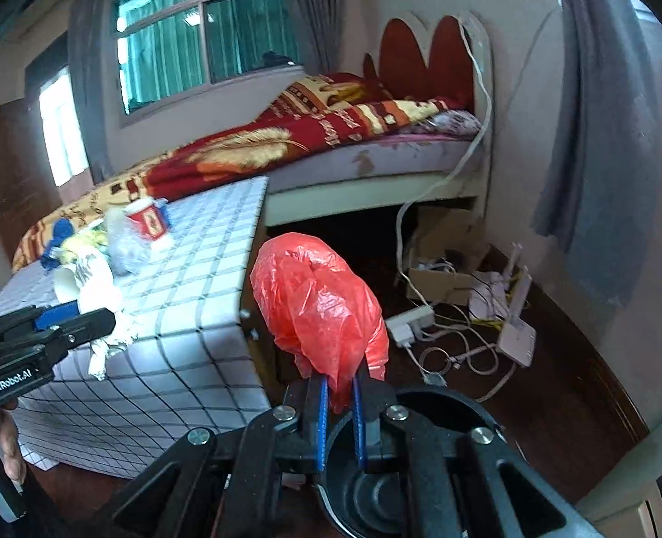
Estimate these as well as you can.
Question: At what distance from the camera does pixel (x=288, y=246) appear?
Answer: 5.3 inches

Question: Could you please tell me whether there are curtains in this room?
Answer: Yes, there are curtains in the room.

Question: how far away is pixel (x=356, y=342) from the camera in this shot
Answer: 4.1 inches

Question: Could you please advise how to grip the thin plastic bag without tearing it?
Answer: Pinch it gently, without yanking.

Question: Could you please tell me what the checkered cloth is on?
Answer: The checkered cloth is on a table beside the bed.

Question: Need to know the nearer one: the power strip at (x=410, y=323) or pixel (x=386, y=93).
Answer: the power strip at (x=410, y=323)

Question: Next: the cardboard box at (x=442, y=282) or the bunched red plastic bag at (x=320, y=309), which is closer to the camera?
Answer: the bunched red plastic bag

